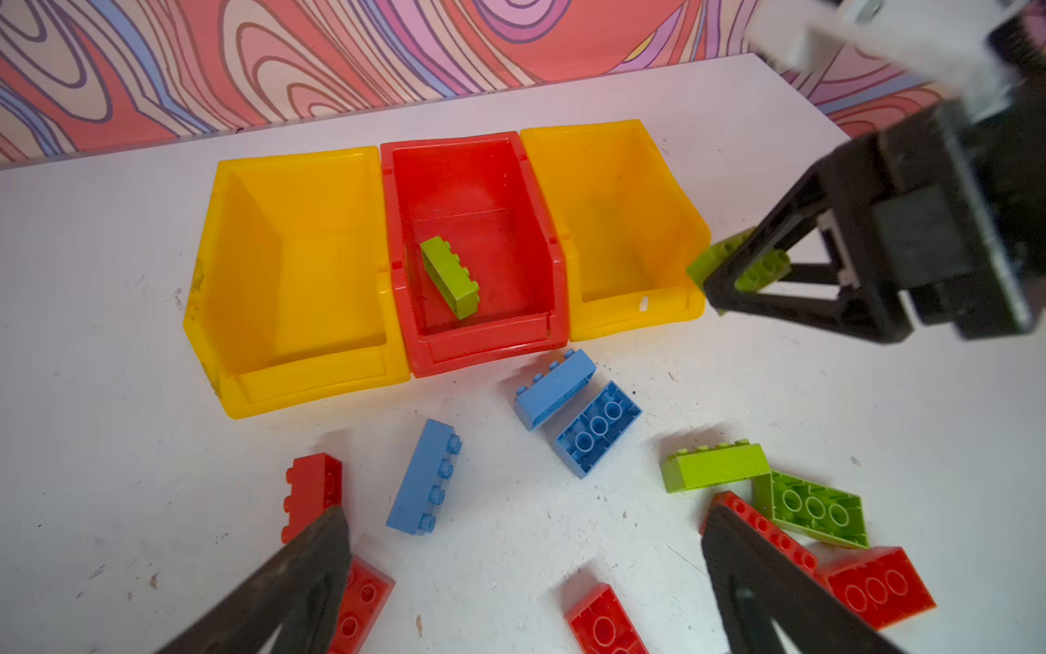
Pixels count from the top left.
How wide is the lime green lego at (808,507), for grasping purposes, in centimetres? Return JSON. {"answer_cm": 3.4}
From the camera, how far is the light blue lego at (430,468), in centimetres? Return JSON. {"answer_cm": 23.7}
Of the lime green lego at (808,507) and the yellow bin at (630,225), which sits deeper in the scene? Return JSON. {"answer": "yellow bin"}
